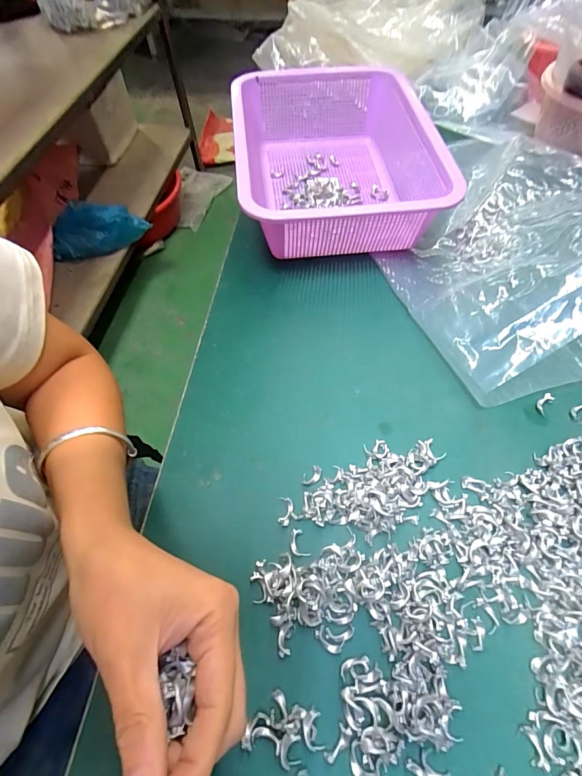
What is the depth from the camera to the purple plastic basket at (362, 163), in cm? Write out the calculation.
Opposite edges: (236, 179), (465, 179)
Real size across the view ≈ 27.7 cm
Size in the image = 465 − 236 = 229 px
Focal length ≈ 390 px
Distance = focal length × real size ÷ size in the image = 390 × 27.7 ÷ 229 = 47.2 cm
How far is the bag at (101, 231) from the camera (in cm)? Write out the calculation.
Opposite edges: (52, 230), (150, 226)
Real size across the view ≈ 29.2 cm
Size in the image = √((150 − 52)² + (230 − 226)²) = 98 px
Distance = focal length × real size ÷ size in the image = 390 × 29.2 ÷ 98 = 116.2 cm
